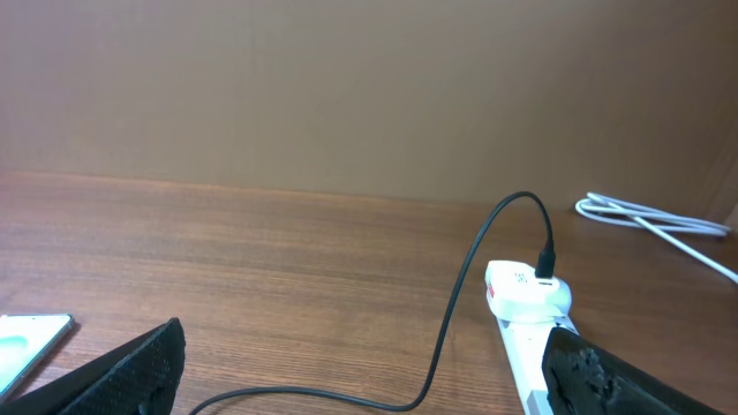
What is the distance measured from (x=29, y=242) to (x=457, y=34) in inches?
24.11

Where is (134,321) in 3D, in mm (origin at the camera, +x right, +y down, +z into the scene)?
(-217, 108, 349)

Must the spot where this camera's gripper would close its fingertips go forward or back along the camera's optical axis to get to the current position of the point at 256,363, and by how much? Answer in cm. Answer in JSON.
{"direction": "forward", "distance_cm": 21.8}

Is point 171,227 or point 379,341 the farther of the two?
point 171,227

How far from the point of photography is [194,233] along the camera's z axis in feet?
1.62

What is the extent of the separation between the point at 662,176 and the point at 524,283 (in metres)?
0.42

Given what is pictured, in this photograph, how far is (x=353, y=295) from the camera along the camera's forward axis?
1.310 ft

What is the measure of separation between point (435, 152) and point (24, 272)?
54.1 cm

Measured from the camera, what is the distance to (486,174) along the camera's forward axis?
0.60 m

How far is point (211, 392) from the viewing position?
28.6 centimetres

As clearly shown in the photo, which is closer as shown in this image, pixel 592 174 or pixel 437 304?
pixel 437 304

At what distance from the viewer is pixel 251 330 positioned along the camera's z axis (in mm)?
347

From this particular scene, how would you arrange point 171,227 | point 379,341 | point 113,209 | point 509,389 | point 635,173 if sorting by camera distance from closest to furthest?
point 509,389, point 379,341, point 171,227, point 113,209, point 635,173

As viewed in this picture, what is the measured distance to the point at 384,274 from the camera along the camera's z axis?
0.43 meters

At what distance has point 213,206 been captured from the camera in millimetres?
565

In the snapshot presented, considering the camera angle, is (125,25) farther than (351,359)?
Yes

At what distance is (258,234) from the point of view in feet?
1.65

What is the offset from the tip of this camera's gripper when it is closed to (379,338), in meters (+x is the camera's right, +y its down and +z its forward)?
(0.014, 0.087, 0.252)

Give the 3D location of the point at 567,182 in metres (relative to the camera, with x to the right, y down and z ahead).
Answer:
(0.326, -0.038, 0.599)

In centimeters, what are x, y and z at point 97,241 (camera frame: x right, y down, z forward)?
(-33.7, 4.4, 46.6)

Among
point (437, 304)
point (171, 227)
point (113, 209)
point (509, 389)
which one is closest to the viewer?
point (509, 389)

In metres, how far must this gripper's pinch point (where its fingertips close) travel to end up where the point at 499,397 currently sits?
0.26

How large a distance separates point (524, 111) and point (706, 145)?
281 millimetres

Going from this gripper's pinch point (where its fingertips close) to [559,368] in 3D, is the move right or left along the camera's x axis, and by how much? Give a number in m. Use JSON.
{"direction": "right", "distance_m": 0.046}

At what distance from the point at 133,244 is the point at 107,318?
0.449ft

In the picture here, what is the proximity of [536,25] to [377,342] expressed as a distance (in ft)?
1.50

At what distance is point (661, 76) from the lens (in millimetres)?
518
